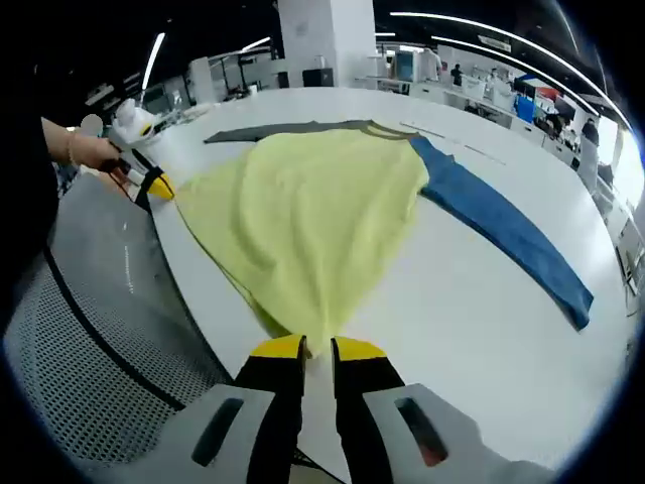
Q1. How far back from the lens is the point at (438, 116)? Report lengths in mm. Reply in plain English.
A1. The point at (438, 116) sits 541 mm from the camera.

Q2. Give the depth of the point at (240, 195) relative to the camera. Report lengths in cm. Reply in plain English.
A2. The point at (240, 195) lies at roughly 26.7 cm from the camera.

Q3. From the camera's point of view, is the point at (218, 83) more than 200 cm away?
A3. yes

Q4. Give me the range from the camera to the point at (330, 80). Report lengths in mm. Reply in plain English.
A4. The z-distance from the camera to the point at (330, 80) is 2204 mm.

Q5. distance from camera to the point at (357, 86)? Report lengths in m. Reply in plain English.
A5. From the viewpoint of this photo, the point at (357, 86) is 2.438 m away.

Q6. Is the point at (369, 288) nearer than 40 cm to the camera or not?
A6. yes

